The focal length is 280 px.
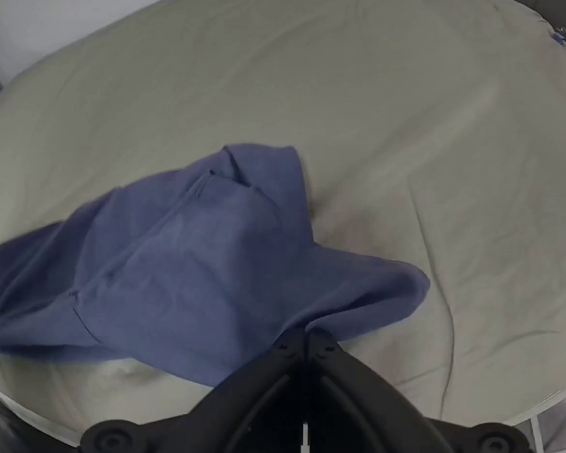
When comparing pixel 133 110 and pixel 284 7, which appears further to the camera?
pixel 284 7

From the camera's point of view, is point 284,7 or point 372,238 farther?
point 284,7

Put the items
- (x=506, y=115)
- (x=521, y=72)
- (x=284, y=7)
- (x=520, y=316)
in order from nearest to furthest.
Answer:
1. (x=520, y=316)
2. (x=506, y=115)
3. (x=521, y=72)
4. (x=284, y=7)

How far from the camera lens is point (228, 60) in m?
0.357

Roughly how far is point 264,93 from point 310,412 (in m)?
0.319

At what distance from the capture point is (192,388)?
0.191 meters

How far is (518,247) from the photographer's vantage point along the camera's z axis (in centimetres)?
18.2

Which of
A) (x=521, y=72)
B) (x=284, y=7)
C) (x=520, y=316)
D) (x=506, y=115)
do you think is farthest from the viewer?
(x=284, y=7)

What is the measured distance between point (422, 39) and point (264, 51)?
24.8 centimetres

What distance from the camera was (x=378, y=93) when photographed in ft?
0.921

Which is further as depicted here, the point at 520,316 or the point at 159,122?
the point at 159,122

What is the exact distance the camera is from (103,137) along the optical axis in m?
0.327

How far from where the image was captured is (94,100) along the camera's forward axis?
1.278 ft

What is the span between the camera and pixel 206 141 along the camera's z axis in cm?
28.5

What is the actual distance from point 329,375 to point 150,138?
327 millimetres

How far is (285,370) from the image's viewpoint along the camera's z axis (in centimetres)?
7.7

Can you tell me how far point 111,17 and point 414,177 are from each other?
1258mm

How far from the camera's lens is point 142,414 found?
185mm

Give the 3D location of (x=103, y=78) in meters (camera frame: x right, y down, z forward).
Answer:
(-0.368, -0.286, 0.426)

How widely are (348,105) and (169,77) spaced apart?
0.282 metres

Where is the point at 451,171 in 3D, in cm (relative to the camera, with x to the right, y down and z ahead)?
(15.9, -5.1, 22.4)

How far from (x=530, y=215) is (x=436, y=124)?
0.138 metres

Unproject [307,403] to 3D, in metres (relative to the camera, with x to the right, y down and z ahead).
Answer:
(0.007, 0.061, 0.082)
